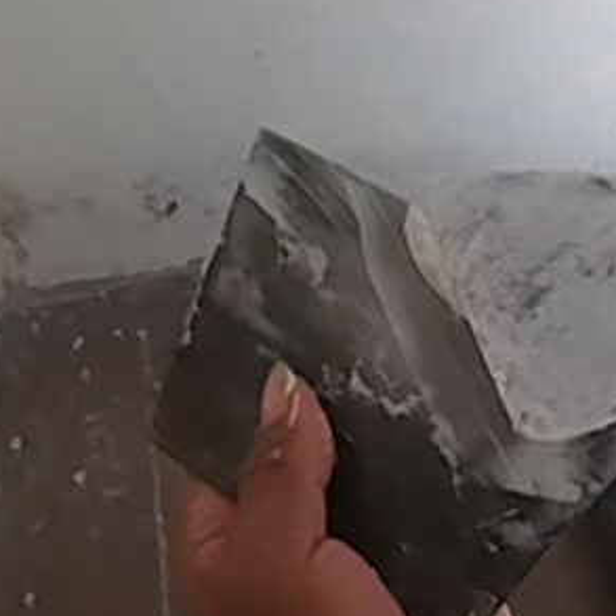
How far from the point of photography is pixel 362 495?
1.115ft

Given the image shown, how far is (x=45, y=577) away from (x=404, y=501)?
0.46 m

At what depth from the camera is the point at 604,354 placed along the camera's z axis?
0.32 metres

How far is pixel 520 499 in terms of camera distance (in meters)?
0.32

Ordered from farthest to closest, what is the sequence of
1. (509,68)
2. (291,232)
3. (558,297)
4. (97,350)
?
(97,350) → (509,68) → (291,232) → (558,297)

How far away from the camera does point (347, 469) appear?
34.4 cm

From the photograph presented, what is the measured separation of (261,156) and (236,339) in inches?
2.21

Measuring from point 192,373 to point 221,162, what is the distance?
41.0 cm

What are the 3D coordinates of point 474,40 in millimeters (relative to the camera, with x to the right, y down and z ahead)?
(98, -157, 724)

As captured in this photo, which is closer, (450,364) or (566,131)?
(450,364)

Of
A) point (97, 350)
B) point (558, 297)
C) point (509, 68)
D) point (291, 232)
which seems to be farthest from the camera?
point (97, 350)

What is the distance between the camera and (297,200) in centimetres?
37.1

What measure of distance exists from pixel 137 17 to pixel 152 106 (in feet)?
0.21

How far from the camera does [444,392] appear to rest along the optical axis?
0.34 metres

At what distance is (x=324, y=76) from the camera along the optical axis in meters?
0.73

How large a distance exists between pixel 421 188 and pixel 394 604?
51.8 cm

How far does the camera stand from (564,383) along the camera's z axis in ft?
1.03

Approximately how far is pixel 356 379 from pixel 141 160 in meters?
0.45

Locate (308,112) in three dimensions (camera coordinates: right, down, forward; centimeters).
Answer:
(0.0, -11.8, 75.0)

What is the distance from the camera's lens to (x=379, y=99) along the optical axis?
0.76 m

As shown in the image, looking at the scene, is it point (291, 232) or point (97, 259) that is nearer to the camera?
point (291, 232)

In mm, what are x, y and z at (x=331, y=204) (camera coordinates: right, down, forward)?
(7, -30, 365)

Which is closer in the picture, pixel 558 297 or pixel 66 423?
pixel 558 297
